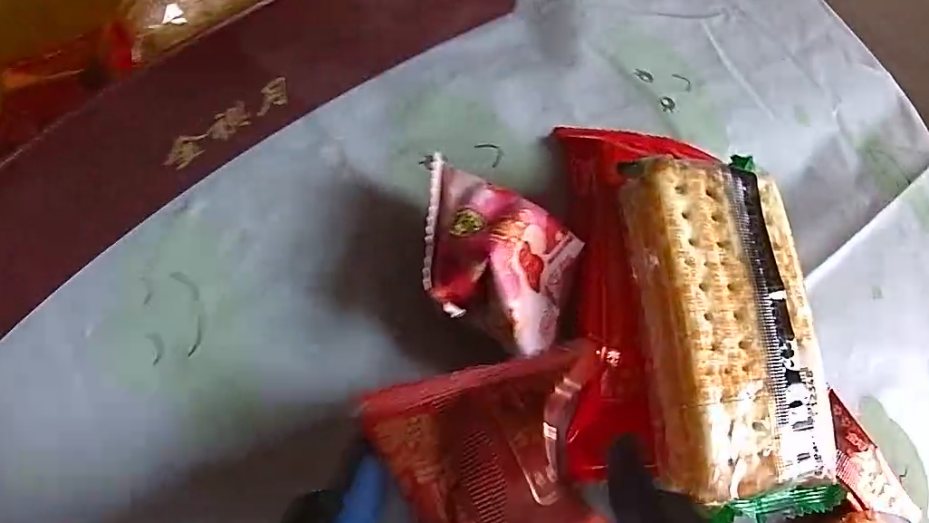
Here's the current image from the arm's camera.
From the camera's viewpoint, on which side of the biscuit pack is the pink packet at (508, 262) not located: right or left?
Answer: right
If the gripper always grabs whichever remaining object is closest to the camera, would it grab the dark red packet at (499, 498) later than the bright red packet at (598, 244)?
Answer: no
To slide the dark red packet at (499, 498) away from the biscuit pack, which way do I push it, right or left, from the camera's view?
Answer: left
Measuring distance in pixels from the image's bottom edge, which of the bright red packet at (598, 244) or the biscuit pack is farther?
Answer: the bright red packet
